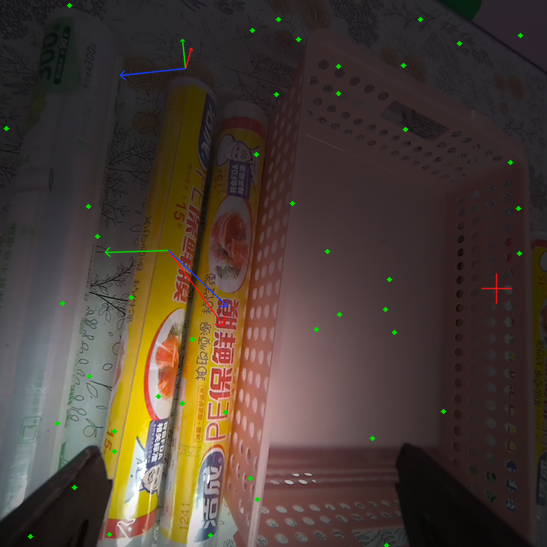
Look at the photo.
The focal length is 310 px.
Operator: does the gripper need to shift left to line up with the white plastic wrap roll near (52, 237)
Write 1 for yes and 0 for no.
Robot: 1
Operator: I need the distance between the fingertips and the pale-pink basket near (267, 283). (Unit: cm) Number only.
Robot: 12.1
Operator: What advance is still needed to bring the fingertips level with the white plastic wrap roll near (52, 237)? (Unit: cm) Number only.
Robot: 10.6
